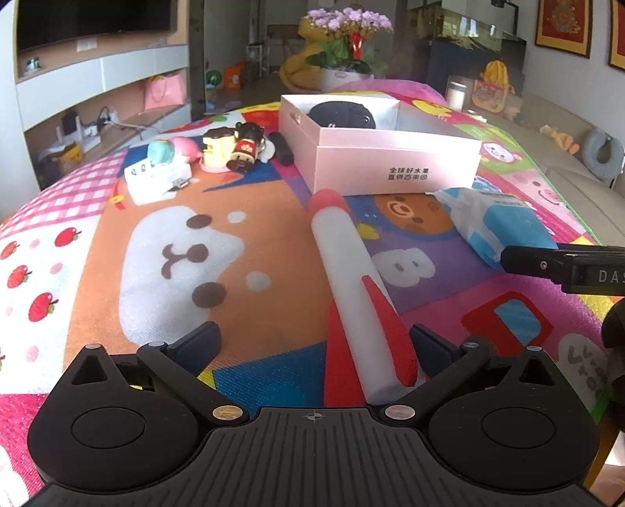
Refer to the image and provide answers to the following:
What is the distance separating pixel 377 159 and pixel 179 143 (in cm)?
22.5

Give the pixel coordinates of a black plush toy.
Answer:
(343, 115)

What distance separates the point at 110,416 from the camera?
0.05m

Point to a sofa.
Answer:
[578,172]

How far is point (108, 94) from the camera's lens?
52.29 inches

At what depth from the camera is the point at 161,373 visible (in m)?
0.07

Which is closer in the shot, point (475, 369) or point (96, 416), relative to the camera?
point (96, 416)

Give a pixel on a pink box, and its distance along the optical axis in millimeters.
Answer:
(394, 168), 269 millimeters

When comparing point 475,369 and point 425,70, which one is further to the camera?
point 425,70

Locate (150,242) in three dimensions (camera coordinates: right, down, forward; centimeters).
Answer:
(-13.2, -1.2, 21.1)

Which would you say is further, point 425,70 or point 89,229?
point 425,70

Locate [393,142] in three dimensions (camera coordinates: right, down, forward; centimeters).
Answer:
(7.5, -10.8, 25.3)

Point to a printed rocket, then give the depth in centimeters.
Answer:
(351, 273), 15.8 centimeters

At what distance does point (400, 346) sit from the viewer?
114mm

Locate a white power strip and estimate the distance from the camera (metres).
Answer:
(156, 181), 0.270 metres

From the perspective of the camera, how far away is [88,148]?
3.717ft

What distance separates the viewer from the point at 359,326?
0.425ft

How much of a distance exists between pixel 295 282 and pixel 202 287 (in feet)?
0.20

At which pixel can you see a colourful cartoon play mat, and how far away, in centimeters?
(97, 250), 19.9 centimeters

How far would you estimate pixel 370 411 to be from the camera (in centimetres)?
6.2

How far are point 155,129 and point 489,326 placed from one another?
2.00 m

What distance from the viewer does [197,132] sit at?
1.352ft

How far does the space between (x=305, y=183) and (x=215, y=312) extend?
17.7 cm
